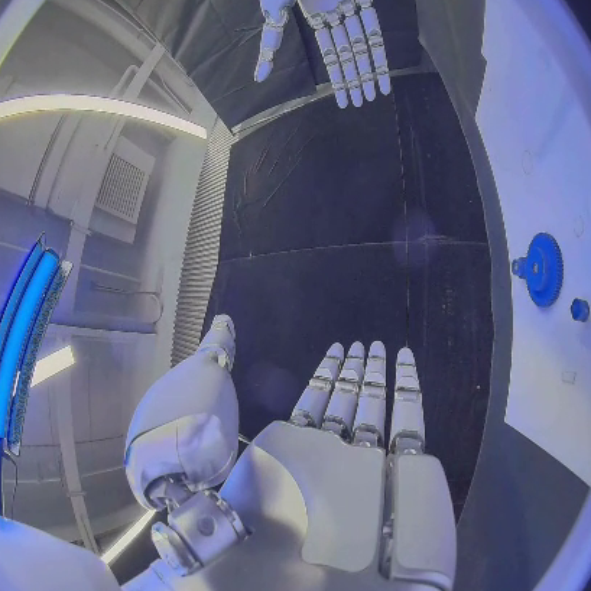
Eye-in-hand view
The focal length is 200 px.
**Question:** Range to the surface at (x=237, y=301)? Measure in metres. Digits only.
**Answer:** 1.02

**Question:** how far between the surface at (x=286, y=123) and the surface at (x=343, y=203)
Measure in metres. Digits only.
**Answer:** 0.65

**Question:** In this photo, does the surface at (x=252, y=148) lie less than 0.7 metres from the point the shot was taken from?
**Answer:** No

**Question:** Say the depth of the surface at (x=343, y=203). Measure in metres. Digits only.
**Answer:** 0.84

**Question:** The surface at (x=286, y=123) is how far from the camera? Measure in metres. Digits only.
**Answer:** 1.08

